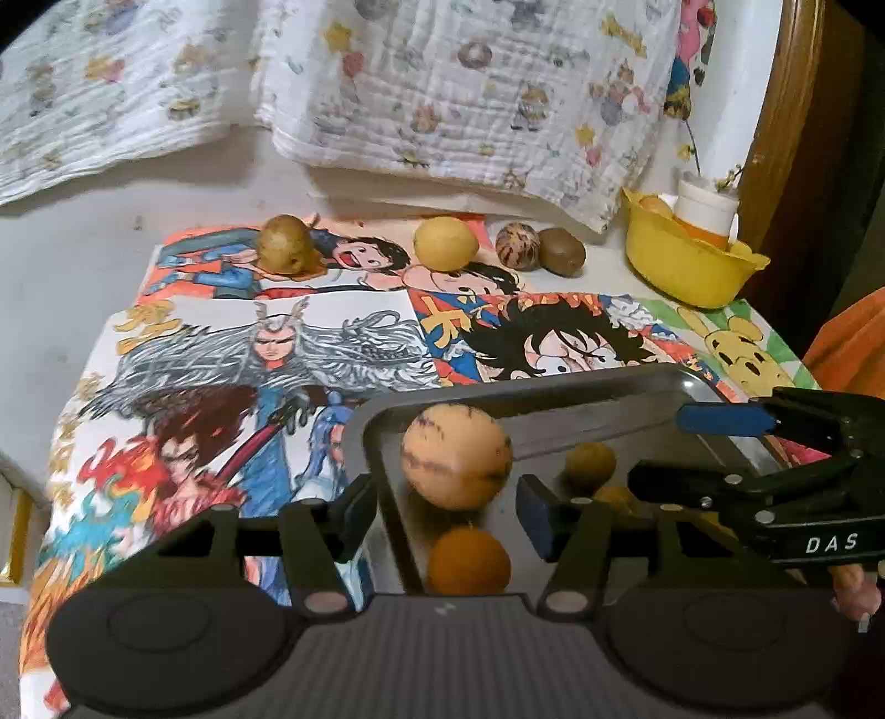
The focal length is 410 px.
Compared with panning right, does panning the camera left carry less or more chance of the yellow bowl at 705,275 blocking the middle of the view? Less.
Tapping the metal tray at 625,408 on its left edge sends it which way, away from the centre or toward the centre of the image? Away from the centre.
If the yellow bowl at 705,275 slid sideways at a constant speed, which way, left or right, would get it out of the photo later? Left.
